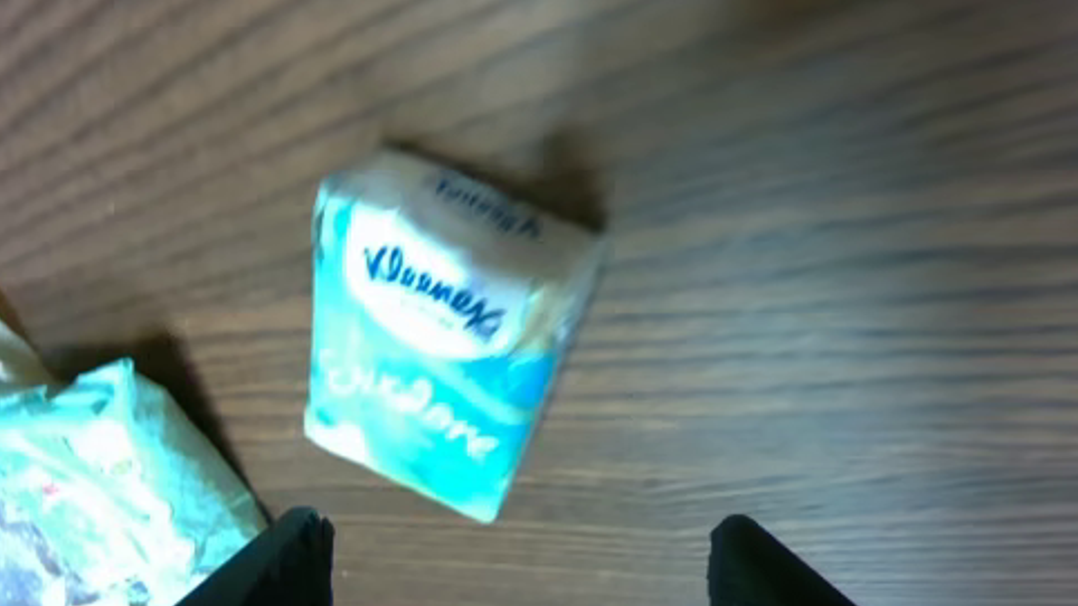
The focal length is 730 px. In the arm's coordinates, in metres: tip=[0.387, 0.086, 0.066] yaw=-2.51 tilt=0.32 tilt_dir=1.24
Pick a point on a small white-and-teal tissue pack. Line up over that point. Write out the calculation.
Small white-and-teal tissue pack: pixel (457, 273)
Where the gripper would land: (629, 261)
Offset right in the picture ~ -0.027 m
Offset up in the picture ~ 0.009 m
Picture right, in the arm's axes = (cos(yaw), sin(yaw)) = (cos(-2.51), sin(-2.51)) = (-0.807, -0.590)
Picture up, in the arm's axes = (-sin(yaw), cos(yaw)) = (0.590, -0.807)
Move = offset right * picture right + offset up * picture up = -0.027 * (-0.807, -0.590) + 0.009 * (0.590, -0.807) = (0.027, 0.009) m
Goal = tip + move = (0.387, 0.086) + (0.027, 0.009) = (0.414, 0.095) m
Length of the move = sqrt(0.027**2 + 0.009**2) = 0.028 m
Already lined up (within 0.02 m)? 0.028 >= 0.02, so no
